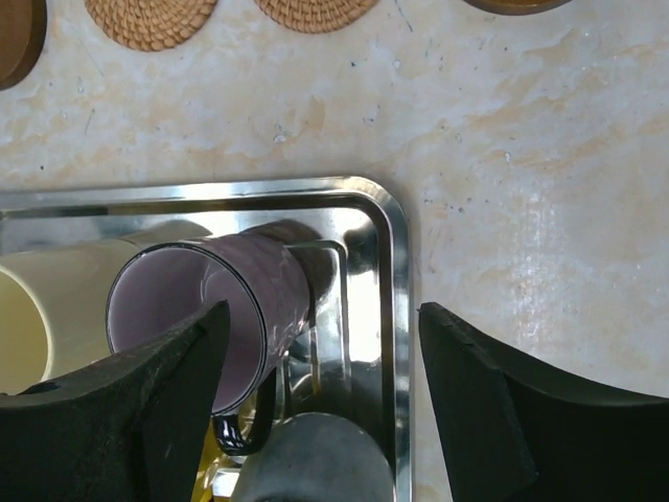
Input: Please report the left/right offset of the woven coaster at (142, 25) from the gripper. (in cm) Answer in a sentence.
Output: The side offset from the fingertips to the woven coaster at (142, 25) works out to 12.1 centimeters to the left.
Input: Is the gap between the fingertips and the rectangular steel tray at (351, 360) smaller than 30 centimeters? Reply YES or NO.
Output: YES.
Input: To grab the pale purple cup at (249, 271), do I steer left or right? Answer in a sentence.
Output: Measured against the claw, the pale purple cup lies left.
